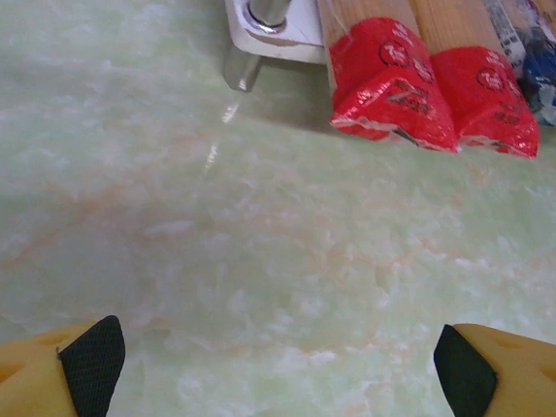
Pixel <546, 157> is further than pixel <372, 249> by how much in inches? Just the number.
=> 5.5
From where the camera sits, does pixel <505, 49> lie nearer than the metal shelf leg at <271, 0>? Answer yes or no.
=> No.
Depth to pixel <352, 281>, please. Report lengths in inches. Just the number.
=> 10.5
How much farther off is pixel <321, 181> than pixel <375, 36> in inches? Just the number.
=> 2.7
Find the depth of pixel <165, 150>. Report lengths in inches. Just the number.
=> 10.1
